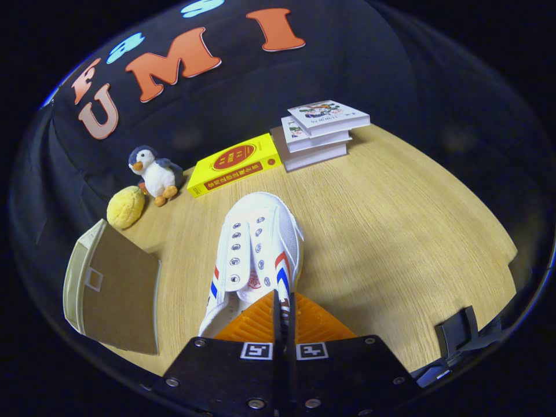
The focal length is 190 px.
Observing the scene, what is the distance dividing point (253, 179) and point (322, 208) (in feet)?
0.70

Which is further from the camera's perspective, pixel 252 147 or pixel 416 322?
pixel 252 147

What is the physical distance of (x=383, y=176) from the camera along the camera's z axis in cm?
32.9

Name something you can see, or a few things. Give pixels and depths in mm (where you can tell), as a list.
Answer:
- small plush penguin (155, 173): 504 mm
- yellow bumpy round plush (125, 207): 492 mm
- storage box (113, 289)
- flat yellow book (234, 164): 482 mm
- light wood-grain tabletop (400, 231): 235 mm

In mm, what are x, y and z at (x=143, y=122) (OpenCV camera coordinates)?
(-589, -439, 595)

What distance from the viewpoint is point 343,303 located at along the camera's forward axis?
194mm

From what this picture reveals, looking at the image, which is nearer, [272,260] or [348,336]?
[348,336]

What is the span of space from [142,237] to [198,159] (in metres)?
0.47

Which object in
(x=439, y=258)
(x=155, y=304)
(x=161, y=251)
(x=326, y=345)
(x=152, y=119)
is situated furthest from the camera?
(x=152, y=119)

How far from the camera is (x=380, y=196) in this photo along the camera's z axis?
29.7 cm

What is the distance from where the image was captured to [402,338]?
12.8 cm

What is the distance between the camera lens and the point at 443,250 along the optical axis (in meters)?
0.18

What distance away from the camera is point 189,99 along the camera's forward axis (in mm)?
571

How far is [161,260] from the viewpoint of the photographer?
361mm

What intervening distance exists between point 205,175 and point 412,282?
1.732 feet

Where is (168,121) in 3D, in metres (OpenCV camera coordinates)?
(-0.462, -0.421, 0.623)

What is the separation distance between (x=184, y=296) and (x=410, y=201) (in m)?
0.43

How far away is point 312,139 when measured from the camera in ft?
1.34
